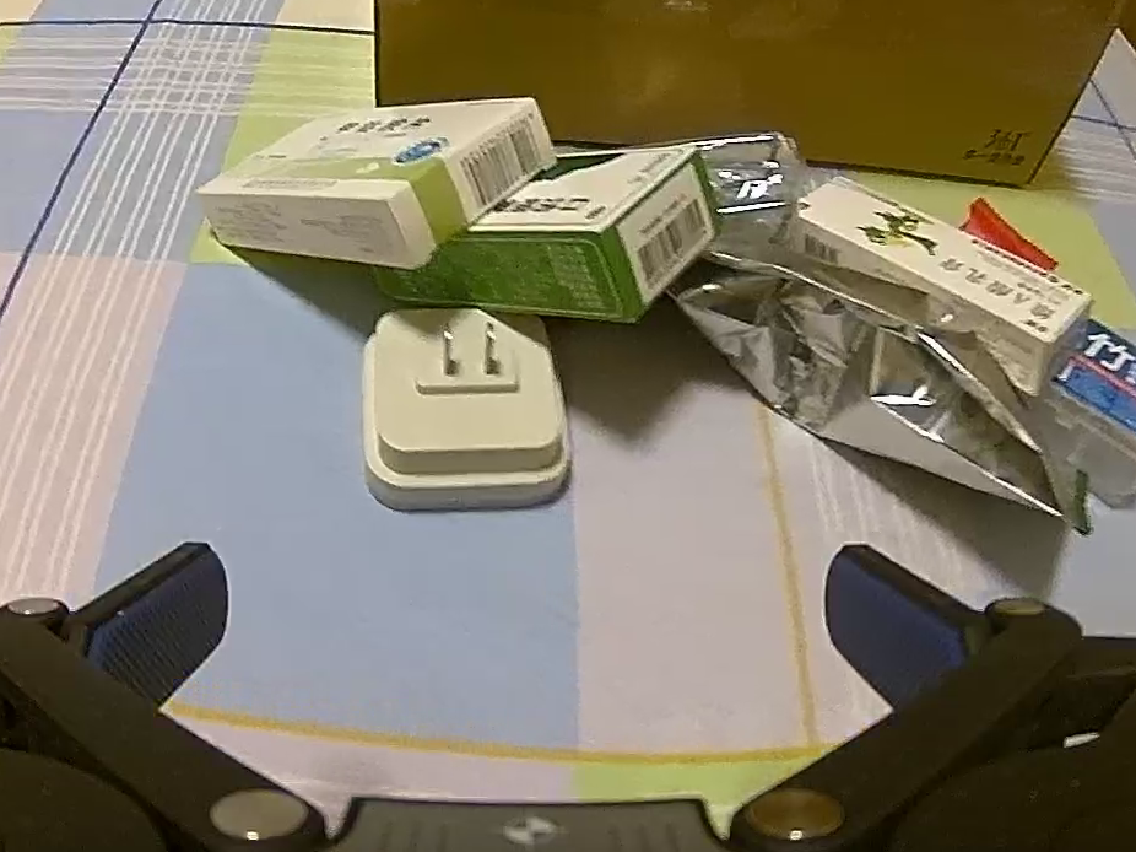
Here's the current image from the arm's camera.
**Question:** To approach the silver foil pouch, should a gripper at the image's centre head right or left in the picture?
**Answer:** Right

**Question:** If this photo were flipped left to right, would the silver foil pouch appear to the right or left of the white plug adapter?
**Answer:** Left

